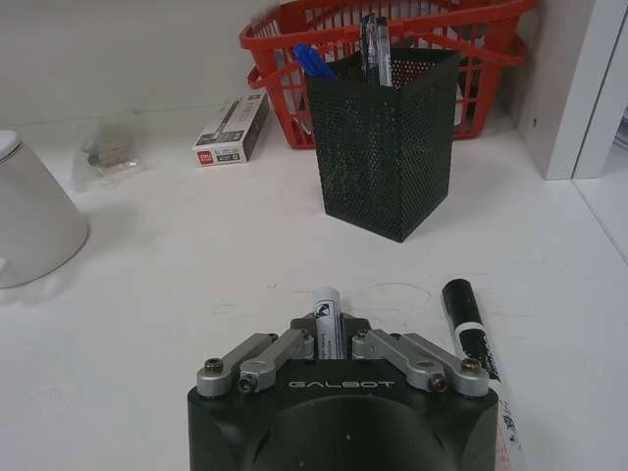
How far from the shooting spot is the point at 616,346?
0.186 metres

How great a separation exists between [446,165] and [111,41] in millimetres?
477

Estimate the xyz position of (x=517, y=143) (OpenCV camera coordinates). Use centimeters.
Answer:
(18.8, -8.6, 33.9)

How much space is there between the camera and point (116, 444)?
0.188 meters

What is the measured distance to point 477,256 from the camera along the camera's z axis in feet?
0.802

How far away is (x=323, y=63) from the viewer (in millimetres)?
230

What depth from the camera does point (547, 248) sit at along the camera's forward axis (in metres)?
0.240

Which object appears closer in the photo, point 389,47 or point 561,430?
point 561,430

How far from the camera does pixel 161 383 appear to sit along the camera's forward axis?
0.210 m

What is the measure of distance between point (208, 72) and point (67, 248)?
1.038ft

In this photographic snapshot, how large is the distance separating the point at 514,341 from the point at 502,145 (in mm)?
210

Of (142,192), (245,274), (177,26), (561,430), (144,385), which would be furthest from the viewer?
(177,26)

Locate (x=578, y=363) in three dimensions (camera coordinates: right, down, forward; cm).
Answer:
(13.1, 6.0, 18.3)

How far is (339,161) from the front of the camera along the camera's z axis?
0.851ft

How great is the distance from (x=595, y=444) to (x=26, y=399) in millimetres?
285

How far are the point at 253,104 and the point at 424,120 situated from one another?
0.279 metres

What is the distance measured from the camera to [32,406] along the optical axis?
0.211 m

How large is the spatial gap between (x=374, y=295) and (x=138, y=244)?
0.649 ft

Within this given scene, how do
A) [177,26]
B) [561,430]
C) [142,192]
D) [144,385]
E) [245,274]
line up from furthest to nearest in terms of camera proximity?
[177,26]
[142,192]
[245,274]
[144,385]
[561,430]

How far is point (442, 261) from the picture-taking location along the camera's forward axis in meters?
0.246

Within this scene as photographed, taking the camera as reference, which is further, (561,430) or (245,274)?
(245,274)

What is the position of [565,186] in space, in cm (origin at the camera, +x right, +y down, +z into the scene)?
(19.3, -3.9, 28.3)

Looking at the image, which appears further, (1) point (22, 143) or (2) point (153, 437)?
(1) point (22, 143)
